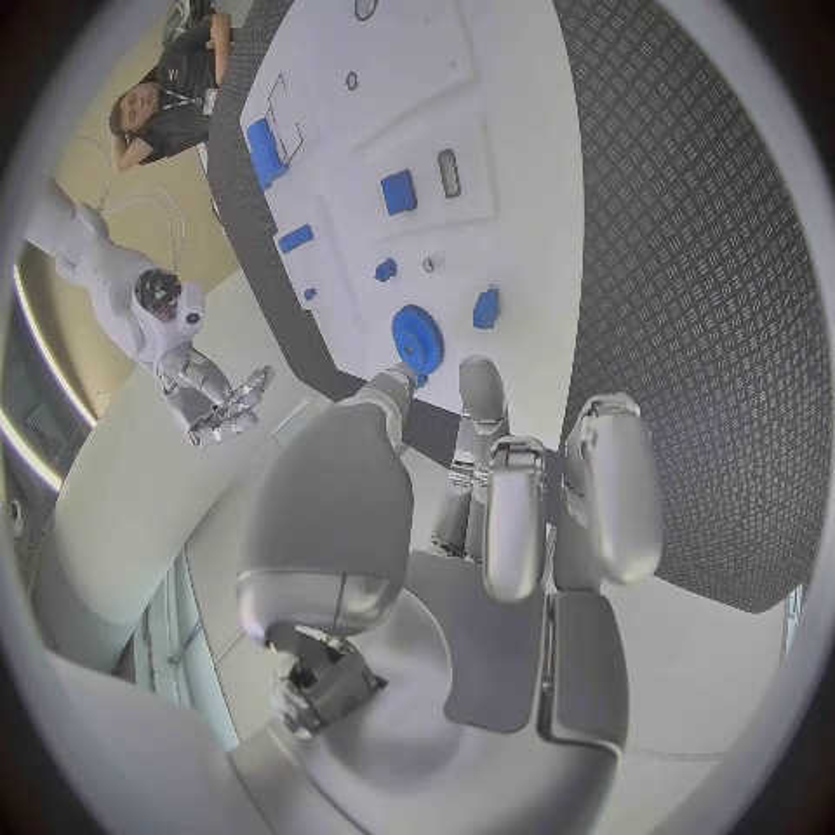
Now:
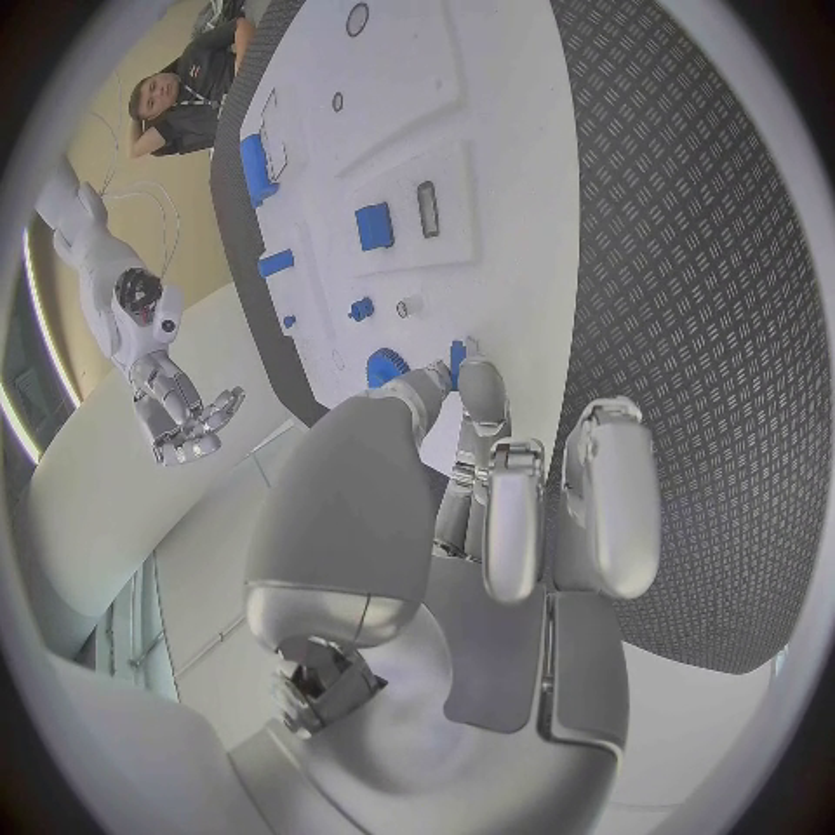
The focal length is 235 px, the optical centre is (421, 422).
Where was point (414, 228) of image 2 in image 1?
[437, 191]
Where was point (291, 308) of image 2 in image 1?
[311, 281]
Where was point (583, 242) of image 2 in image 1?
[588, 195]
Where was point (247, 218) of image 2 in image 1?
[256, 202]
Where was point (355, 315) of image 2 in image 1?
[380, 277]
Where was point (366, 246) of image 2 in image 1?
[392, 210]
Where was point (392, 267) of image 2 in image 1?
[416, 227]
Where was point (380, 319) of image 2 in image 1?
[405, 277]
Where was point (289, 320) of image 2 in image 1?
[310, 293]
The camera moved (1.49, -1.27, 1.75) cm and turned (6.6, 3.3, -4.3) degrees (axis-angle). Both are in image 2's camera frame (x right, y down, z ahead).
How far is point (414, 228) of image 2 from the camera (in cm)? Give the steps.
In image 1: (437, 191)
Lens distortion: too large to triangulate
Estimated depth: about 11.9 cm
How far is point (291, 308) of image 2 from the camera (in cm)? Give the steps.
In image 1: (311, 281)
Lens distortion: too large to triangulate
Estimated depth: about 26.6 cm
